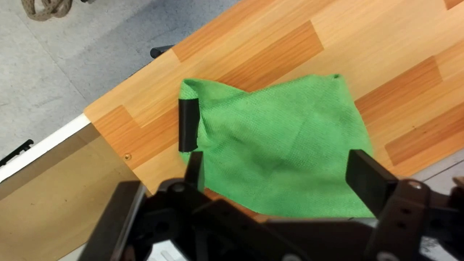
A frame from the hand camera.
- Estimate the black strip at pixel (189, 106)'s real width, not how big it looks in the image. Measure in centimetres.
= 1.7
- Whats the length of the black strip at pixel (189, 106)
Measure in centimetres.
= 4.9
